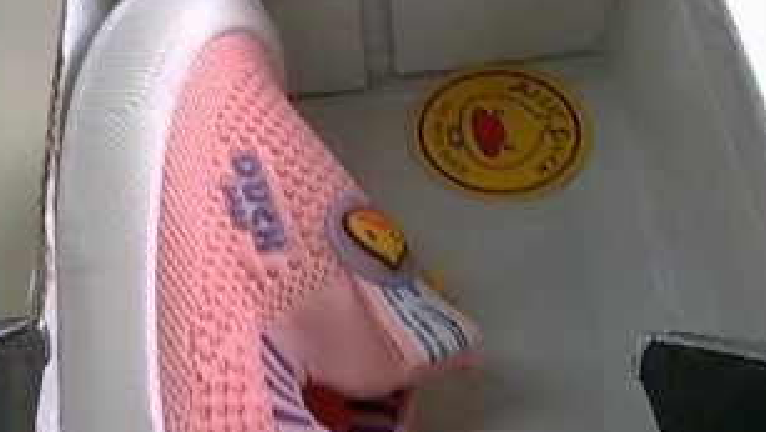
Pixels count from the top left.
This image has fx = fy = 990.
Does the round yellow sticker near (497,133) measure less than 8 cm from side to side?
yes
